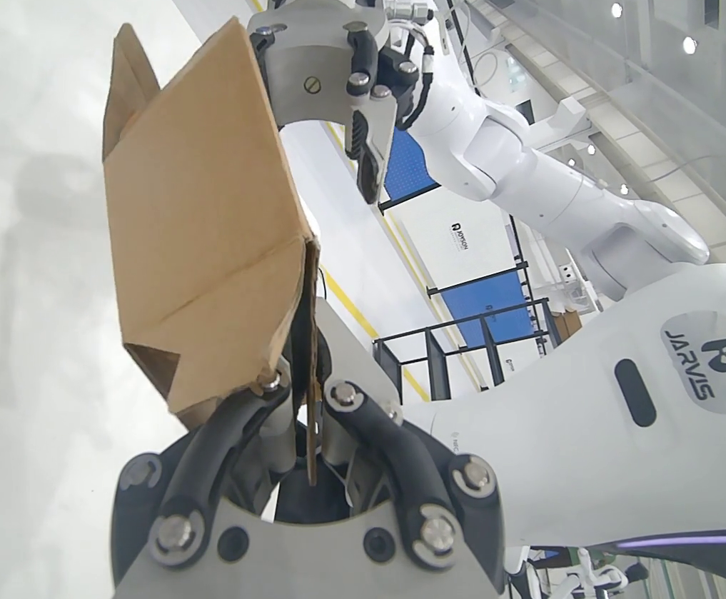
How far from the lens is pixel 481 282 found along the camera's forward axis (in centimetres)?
397.2

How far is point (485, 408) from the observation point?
504mm

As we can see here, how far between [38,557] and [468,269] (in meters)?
4.14

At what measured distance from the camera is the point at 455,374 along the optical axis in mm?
3962

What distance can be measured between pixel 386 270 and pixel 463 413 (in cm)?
269.8

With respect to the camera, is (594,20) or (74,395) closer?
(74,395)

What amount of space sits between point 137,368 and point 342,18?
1.010 ft

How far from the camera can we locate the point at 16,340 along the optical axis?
20.1 cm

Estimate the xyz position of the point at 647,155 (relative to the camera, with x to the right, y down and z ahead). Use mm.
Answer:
(3440, -1737, 4428)

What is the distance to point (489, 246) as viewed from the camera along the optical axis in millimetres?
3843

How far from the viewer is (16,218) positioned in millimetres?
220

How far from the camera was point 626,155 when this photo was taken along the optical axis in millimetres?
4581

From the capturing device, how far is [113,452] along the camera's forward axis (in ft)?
0.81

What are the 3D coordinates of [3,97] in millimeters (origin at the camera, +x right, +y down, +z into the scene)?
(-295, -170, 226)

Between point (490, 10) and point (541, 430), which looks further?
point (490, 10)

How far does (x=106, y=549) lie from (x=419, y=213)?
3696 mm

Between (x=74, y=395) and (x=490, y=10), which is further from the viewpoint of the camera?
(x=490, y=10)

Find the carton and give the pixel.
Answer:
(197, 205)
